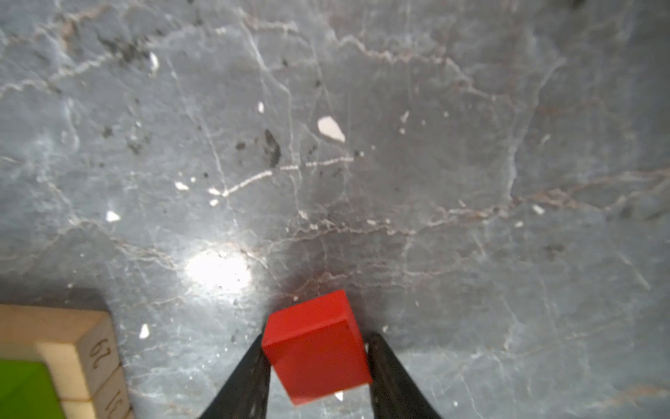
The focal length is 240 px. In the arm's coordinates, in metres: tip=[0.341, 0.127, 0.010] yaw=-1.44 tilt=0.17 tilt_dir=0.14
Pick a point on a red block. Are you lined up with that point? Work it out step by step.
Red block: pixel (312, 339)
Spot straight below the gripper: (317, 344)
Error right in the image ≈ -0.001 m
Error up in the image ≈ 0.014 m
Image right, in the arm's axes = (cos(yaw), sin(yaw)) = (cos(-1.44), sin(-1.44)) = (0.130, -0.991)
Image up, in the arm's axes = (-sin(yaw), cos(yaw)) = (0.991, 0.130)
Move = error right × image right + error up × image up = -0.001 × (0.130, -0.991) + 0.014 × (0.991, 0.130) = (0.014, 0.003) m
New position = tip + move = (0.341, 0.127) + (0.014, 0.003) = (0.355, 0.130) m
Distance to move = √(0.014² + 0.003²) = 0.014 m
Lined up (within 0.02 m)? 0.014 < 0.02, so yes
